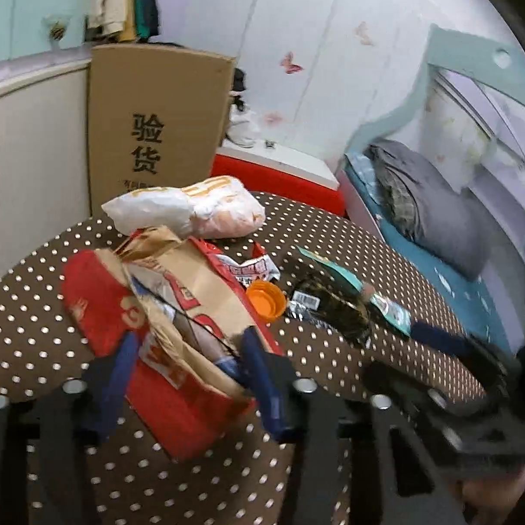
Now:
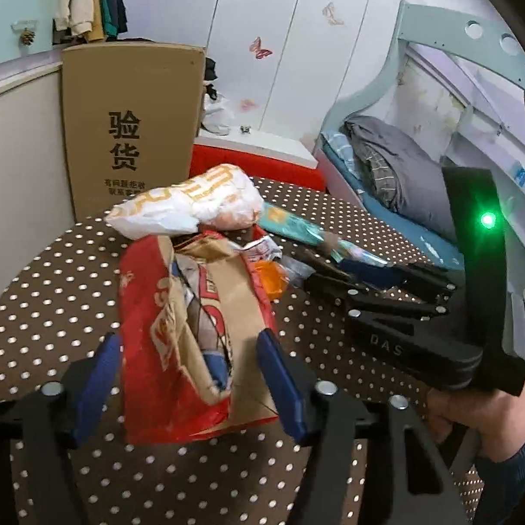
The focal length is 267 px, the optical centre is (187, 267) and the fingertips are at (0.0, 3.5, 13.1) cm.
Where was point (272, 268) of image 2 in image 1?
[268, 289]
